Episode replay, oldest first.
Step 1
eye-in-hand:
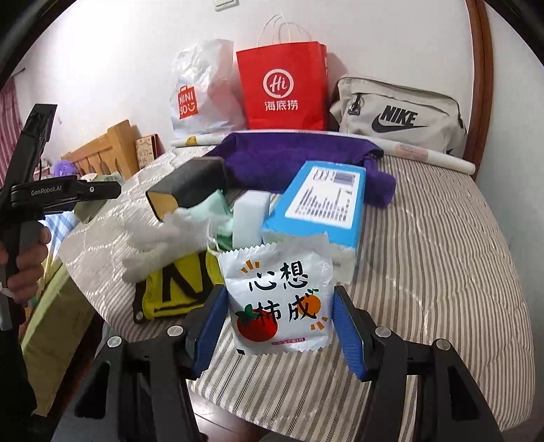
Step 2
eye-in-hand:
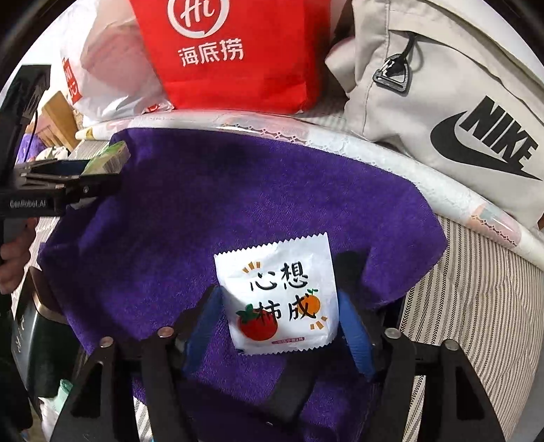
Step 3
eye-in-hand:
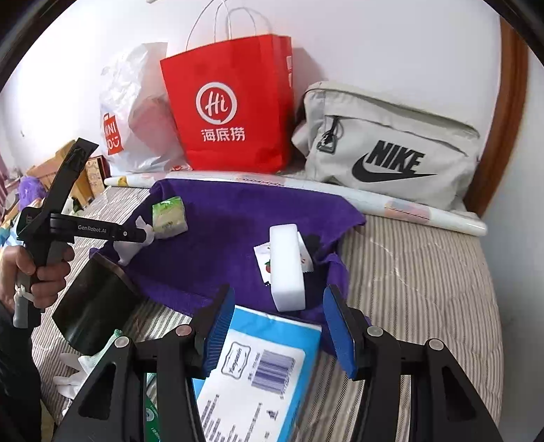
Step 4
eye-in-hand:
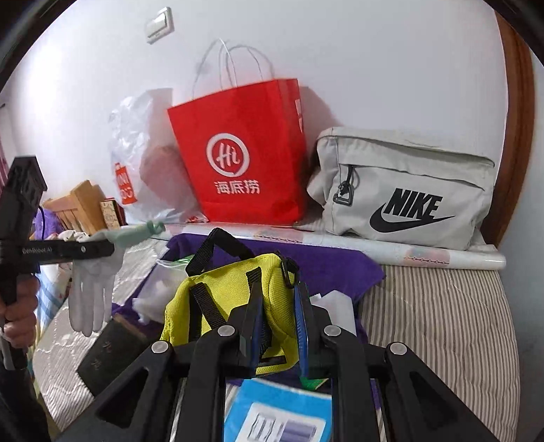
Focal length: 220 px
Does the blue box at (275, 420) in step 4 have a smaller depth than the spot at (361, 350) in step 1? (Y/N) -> N
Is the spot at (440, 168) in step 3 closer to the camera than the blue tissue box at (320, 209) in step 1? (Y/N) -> N
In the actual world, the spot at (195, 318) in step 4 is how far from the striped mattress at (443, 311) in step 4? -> approximately 0.32 metres
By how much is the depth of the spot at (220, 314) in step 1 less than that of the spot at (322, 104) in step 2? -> 0.15 metres
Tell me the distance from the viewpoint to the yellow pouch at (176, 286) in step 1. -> approximately 0.21 metres
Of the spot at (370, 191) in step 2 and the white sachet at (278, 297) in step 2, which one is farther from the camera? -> the spot at (370, 191) in step 2
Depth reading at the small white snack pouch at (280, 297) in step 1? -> approximately 0.11 metres
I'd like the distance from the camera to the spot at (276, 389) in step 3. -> approximately 0.12 metres
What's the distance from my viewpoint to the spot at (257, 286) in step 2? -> approximately 0.11 metres
